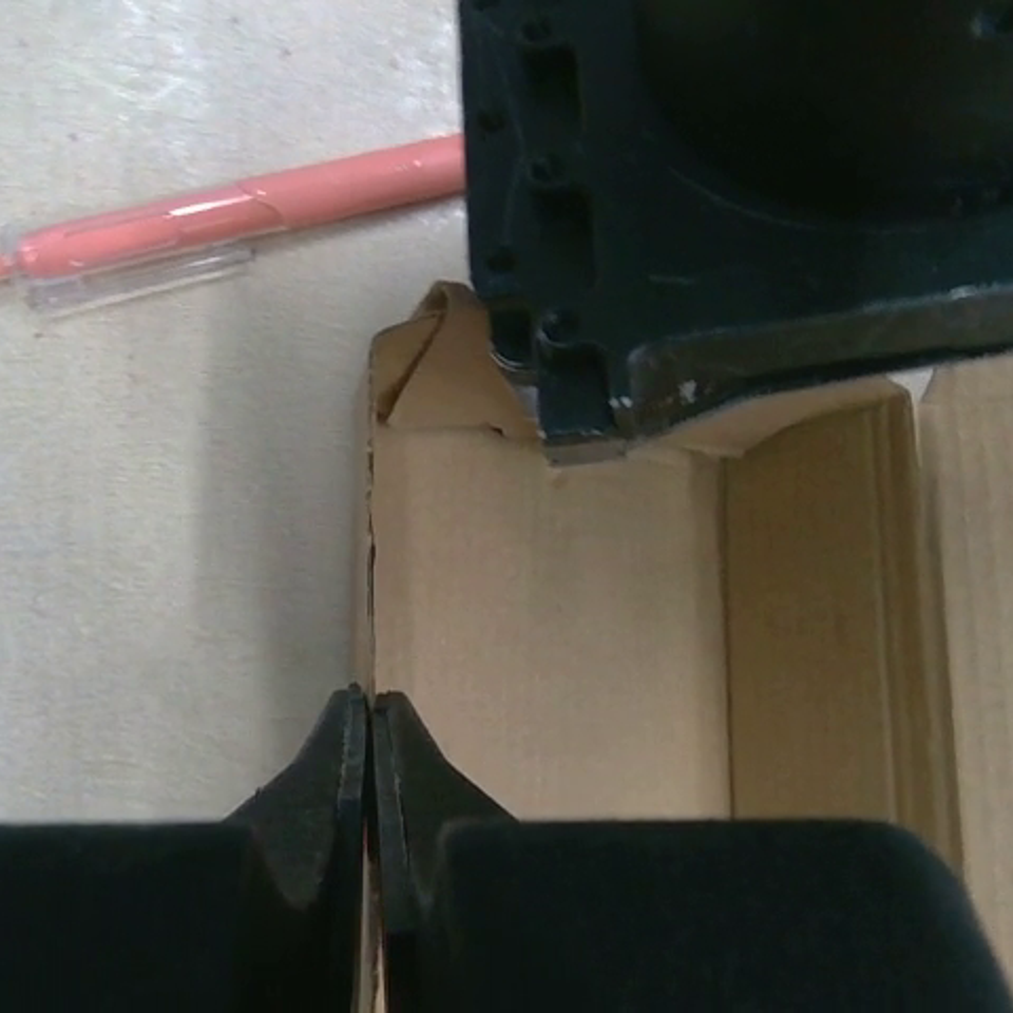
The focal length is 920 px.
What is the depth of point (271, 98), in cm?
19.2
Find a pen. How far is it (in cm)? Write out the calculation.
Pixel: (165, 243)
Opposite edges: (202, 189), (220, 274)
Apparent size = √((220 - 202)² + (274 - 189)²) = 87 px
Actual size ≈ 1.7 cm
Distance = focal length · actual size / apparent size = 920 · 1.7 / 87 = 18.0 cm
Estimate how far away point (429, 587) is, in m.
0.200
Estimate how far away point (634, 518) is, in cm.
21.2
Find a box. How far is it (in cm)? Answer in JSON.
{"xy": [878, 606], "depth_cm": 18.0}
